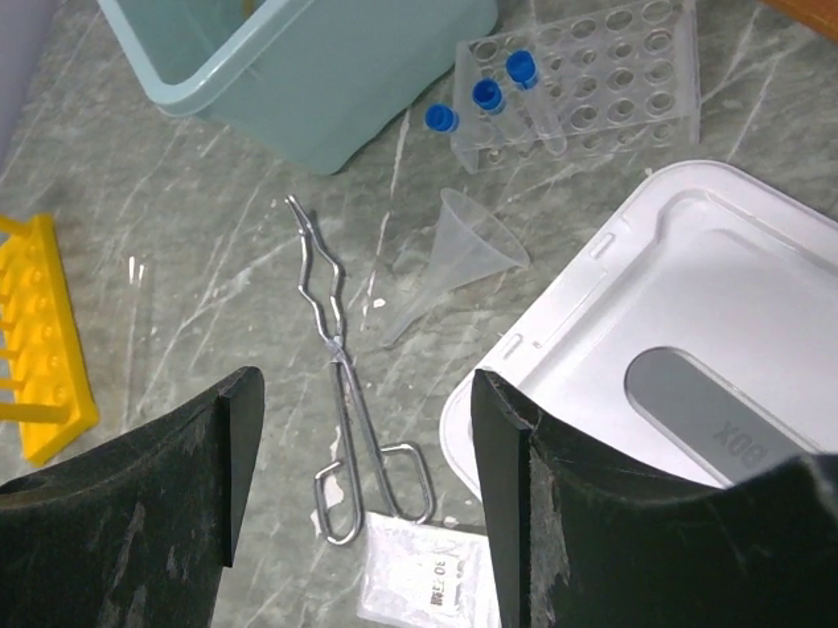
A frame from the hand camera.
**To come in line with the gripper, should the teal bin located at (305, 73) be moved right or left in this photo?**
right

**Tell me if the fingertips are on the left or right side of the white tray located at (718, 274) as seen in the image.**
left

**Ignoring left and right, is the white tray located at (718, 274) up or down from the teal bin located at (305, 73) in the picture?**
down

